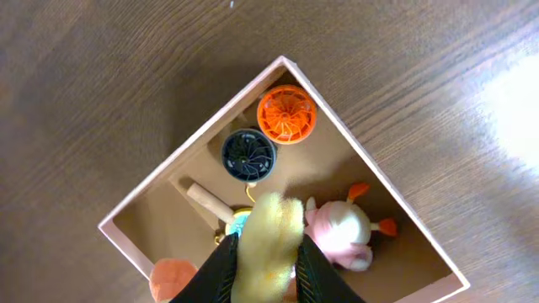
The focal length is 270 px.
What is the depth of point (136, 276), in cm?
34.7
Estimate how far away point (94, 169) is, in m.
0.315
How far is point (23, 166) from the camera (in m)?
0.330
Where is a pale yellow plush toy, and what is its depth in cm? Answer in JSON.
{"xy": [272, 236], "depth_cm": 8.6}
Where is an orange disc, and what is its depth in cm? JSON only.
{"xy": [287, 108], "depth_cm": 23.3}
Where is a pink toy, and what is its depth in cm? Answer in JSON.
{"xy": [339, 227], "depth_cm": 23.0}
